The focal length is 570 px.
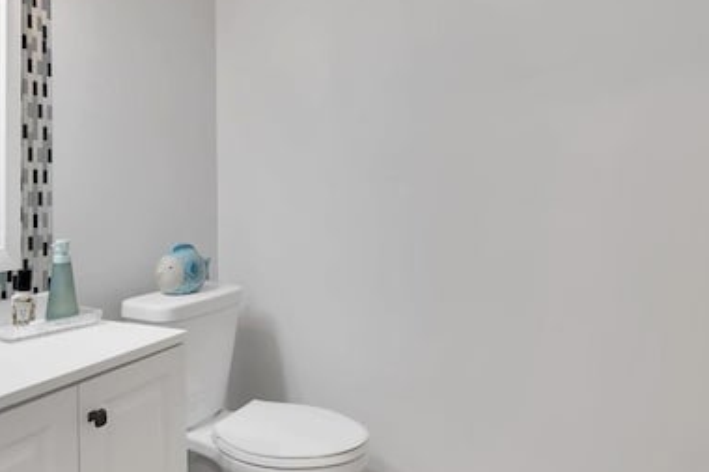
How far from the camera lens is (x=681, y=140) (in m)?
1.63

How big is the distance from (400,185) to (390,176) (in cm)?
5

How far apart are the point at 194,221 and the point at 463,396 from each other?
1.18 metres

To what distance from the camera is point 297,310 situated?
2215 millimetres

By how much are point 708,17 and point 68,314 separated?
76.3 inches

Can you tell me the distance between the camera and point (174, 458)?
4.71ft

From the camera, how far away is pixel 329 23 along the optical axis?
2.07 m

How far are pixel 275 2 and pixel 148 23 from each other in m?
0.50

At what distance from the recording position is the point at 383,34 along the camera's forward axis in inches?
78.0

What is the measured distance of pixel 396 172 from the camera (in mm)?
2006

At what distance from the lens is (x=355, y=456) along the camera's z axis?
1600mm

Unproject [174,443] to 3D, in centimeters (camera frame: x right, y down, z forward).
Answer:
(-44, 50, 143)

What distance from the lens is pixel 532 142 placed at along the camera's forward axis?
1.81 m

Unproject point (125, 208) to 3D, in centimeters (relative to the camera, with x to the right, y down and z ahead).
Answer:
(-76, -10, 189)

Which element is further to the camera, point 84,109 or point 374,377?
point 374,377

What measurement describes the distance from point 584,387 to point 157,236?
151 cm

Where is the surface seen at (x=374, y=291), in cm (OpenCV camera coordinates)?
(7, 20, 208)

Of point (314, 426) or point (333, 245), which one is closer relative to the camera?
point (314, 426)

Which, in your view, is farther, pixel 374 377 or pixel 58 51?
pixel 374 377

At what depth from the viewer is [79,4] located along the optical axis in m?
1.68

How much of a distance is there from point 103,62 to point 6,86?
13.8 inches
